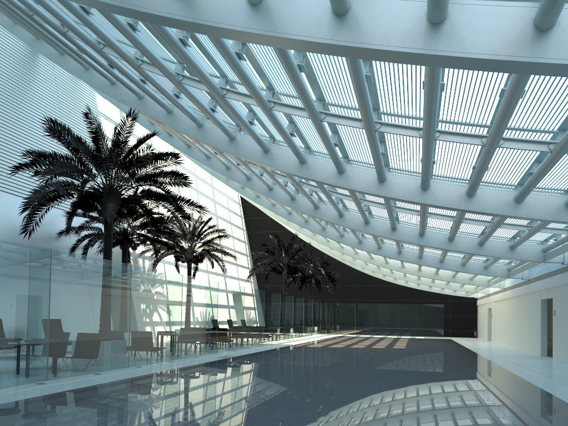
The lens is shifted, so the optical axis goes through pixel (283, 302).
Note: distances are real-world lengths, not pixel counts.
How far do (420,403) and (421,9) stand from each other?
574 cm

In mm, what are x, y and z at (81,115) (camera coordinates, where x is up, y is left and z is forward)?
(8958, 9639, 23056)

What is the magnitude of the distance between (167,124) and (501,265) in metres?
15.8

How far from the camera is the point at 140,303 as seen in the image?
12.9 meters

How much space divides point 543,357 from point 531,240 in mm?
5475

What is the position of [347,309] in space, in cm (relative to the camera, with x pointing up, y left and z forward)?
(-52, -533, 4059)

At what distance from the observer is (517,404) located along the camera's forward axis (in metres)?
8.16

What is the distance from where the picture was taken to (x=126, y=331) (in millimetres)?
12299

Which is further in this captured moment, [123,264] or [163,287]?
[163,287]

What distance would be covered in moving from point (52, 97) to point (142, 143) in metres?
10.4

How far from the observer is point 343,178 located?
1108 centimetres

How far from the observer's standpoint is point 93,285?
1101cm

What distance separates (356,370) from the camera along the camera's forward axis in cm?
1302

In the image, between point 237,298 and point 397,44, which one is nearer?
point 397,44

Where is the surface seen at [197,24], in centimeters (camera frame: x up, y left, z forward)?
(309, 96, 536)

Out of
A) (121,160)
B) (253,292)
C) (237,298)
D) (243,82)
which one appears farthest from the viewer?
(253,292)

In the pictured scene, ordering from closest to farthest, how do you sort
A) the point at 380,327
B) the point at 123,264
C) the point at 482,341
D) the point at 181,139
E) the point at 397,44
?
the point at 397,44
the point at 123,264
the point at 181,139
the point at 482,341
the point at 380,327

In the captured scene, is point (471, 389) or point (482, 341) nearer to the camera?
point (471, 389)

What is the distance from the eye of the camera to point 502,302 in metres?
28.0

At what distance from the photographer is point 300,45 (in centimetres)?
514

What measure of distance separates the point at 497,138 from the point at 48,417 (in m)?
7.41

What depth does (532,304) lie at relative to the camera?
20.6 metres

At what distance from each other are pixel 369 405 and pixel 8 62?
1990 cm
